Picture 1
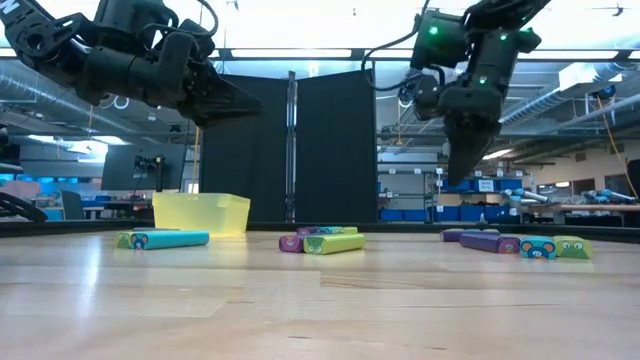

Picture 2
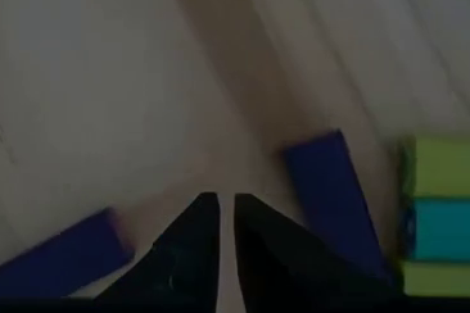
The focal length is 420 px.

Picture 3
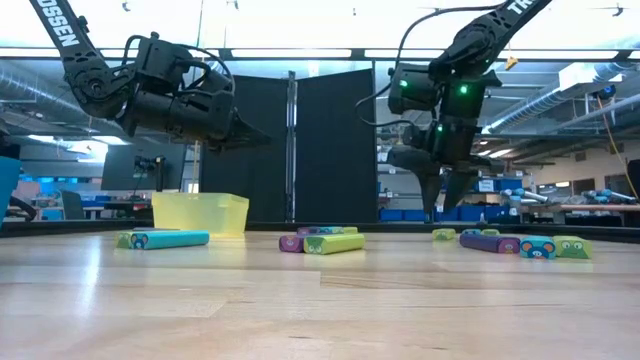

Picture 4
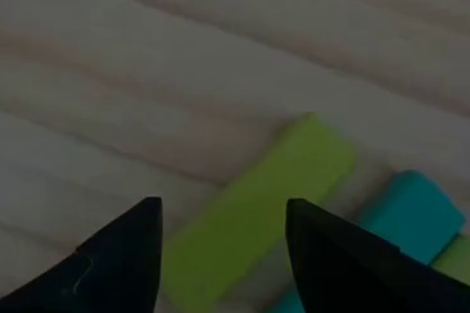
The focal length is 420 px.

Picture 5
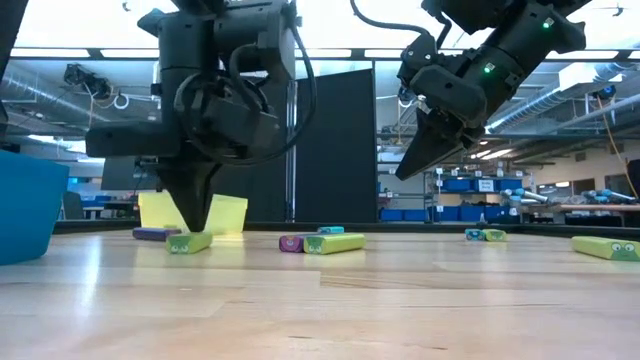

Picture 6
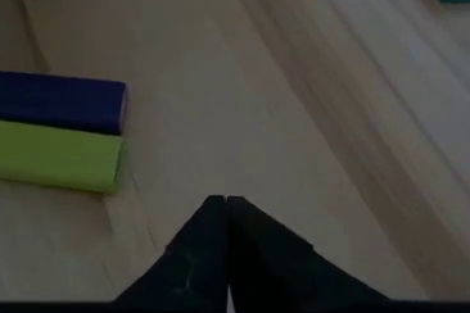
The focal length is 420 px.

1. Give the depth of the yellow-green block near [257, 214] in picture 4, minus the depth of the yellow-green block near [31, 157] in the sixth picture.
-4.1 cm
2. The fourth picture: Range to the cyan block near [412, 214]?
13.4 cm
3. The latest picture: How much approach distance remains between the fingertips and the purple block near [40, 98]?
8.9 cm
